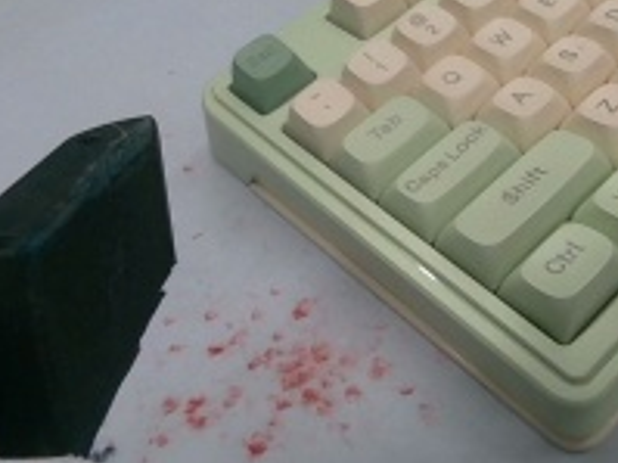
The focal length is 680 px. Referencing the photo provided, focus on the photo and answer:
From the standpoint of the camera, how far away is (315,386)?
0.165m

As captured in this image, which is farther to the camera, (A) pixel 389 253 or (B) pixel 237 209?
(B) pixel 237 209

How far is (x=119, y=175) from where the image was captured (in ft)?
0.304

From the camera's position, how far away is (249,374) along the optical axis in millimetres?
173

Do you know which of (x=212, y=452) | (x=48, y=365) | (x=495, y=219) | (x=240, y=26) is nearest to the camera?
(x=48, y=365)

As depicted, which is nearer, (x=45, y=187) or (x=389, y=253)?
(x=45, y=187)

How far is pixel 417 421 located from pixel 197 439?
0.054 m

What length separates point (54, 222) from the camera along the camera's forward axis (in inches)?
3.08

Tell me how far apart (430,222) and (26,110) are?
0.201m

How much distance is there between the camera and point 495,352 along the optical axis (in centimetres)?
13.4

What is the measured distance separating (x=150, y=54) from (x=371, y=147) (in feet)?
0.506

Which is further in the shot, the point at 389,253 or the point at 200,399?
the point at 200,399

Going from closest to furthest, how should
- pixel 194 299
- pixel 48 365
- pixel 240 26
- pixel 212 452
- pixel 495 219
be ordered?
pixel 48 365 → pixel 495 219 → pixel 212 452 → pixel 194 299 → pixel 240 26

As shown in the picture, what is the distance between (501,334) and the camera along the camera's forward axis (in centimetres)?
13.4

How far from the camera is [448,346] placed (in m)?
0.153

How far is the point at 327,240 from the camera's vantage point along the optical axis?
18.1 centimetres

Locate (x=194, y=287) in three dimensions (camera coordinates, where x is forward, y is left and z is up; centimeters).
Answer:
(19.7, 3.2, -1.6)

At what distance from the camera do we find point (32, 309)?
7.4 centimetres

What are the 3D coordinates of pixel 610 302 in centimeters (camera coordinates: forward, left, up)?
(13.0, -6.1, -1.4)

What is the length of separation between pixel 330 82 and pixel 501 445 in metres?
0.099

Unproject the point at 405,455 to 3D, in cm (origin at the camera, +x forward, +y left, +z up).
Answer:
(14.8, -2.1, -4.9)

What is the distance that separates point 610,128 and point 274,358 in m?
0.098

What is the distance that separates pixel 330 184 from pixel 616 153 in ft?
0.222
